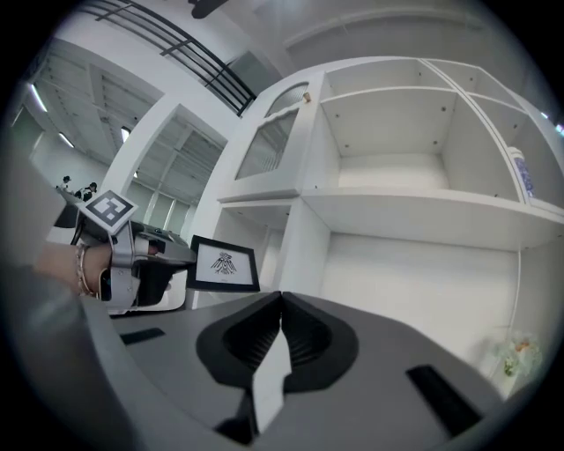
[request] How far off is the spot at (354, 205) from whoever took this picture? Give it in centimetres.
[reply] 20.7
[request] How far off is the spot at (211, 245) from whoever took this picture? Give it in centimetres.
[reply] 25.7
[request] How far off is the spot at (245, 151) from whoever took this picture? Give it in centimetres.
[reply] 39.6
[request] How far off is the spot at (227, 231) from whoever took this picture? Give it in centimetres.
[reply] 40.6
